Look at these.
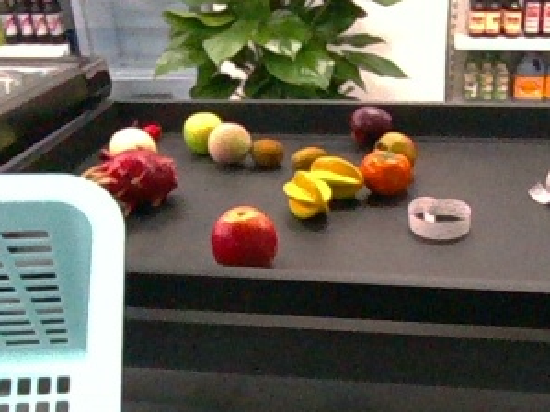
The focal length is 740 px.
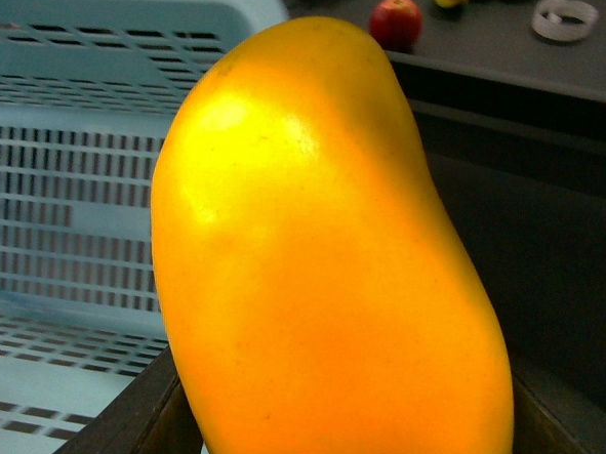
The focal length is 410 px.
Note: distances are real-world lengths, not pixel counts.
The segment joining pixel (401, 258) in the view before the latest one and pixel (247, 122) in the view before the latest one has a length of 0.62 metres.
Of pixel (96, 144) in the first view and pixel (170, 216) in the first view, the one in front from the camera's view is pixel (170, 216) in the first view.
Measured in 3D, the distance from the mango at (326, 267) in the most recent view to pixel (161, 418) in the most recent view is 0.04 metres.
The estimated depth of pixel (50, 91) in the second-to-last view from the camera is 1.51 metres.
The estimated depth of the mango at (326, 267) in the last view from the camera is 0.06 metres.
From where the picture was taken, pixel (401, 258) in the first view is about 1.04 metres away.
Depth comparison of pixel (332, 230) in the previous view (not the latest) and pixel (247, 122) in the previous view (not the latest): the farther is pixel (247, 122) in the previous view (not the latest).
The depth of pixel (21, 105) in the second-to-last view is 1.43 metres.
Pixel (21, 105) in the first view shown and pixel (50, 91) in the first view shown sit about 0.09 metres from each other.
